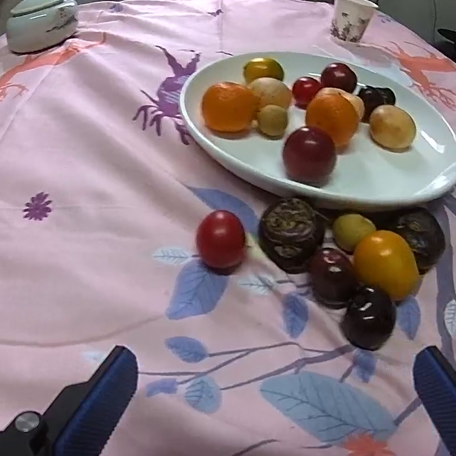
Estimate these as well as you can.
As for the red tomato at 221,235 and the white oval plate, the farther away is the white oval plate.
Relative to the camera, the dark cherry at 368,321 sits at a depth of 17.3 cm.
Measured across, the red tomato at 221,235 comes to 2.8 cm.
